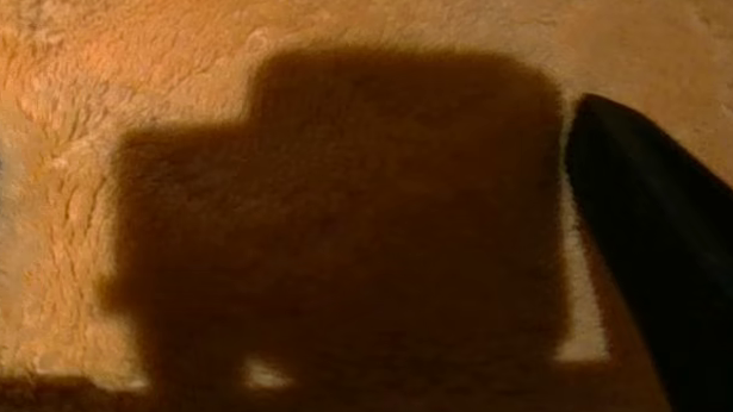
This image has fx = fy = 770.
Of the pair the point at [677, 108] and the point at [51, 217], the one farther out is the point at [677, 108].
A string stretched from the point at [638, 48] to the point at [721, 19] would measure 0.016 metres.
The point at [721, 19] sits 0.130 metres from the camera.
From the look of it, the point at [638, 48] is 0.126 metres from the camera.
For the point at [722, 100] versus the point at [169, 32], closer to the camera is the point at [169, 32].
The 3D distance between the point at [677, 108] and the point at [169, 32] comes to 0.079 metres.
The camera depth at the point at [709, 129] is 0.129 metres.
